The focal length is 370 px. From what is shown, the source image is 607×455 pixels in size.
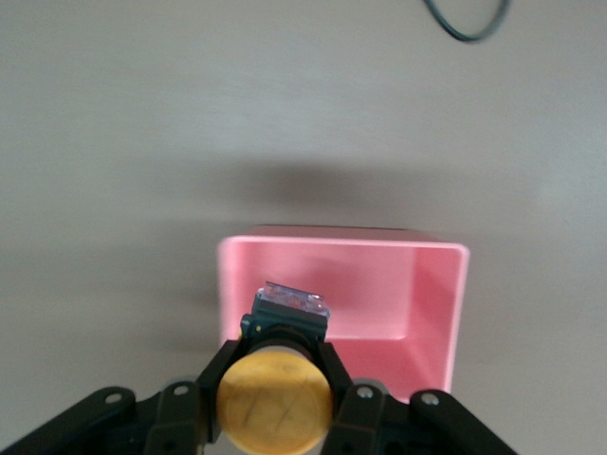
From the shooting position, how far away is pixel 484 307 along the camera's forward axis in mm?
298

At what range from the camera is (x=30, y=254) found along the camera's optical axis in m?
0.277

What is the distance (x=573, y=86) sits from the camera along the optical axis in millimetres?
265

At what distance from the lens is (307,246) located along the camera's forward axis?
0.926 feet

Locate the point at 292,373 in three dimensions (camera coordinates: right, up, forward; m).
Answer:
(-0.004, -0.048, 0.120)

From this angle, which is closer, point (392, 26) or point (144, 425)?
point (144, 425)

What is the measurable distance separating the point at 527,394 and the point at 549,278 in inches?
4.19

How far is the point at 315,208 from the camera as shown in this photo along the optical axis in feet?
0.910

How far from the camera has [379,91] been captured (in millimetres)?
262

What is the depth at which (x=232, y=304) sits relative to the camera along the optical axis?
230 mm

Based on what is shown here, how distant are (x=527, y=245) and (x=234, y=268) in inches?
8.99

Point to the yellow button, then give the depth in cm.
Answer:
[275,401], 11.9 cm

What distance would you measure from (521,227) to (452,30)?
15.6cm

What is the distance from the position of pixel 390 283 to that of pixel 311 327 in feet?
0.480

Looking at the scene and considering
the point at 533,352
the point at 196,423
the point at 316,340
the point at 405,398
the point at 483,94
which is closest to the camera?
the point at 196,423

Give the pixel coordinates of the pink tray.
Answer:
(341, 249)

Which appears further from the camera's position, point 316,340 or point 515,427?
point 515,427

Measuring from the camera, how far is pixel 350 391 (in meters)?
0.116

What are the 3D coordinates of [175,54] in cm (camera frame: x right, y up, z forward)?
(-9.0, 12.1, 25.3)
